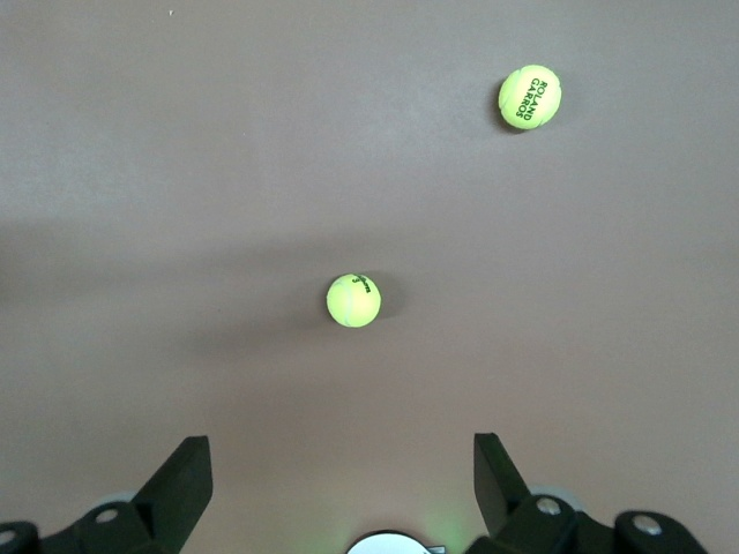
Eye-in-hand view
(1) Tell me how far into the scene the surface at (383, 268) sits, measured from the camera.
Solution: 599 millimeters.
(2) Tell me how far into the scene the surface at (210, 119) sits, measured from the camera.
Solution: 553 millimeters.
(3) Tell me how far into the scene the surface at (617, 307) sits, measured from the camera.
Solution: 610 millimeters.
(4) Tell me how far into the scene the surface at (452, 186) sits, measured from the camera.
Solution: 573 millimeters.
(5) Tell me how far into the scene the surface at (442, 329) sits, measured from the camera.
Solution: 619 millimeters.
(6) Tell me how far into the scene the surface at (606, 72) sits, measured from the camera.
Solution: 538 millimeters.
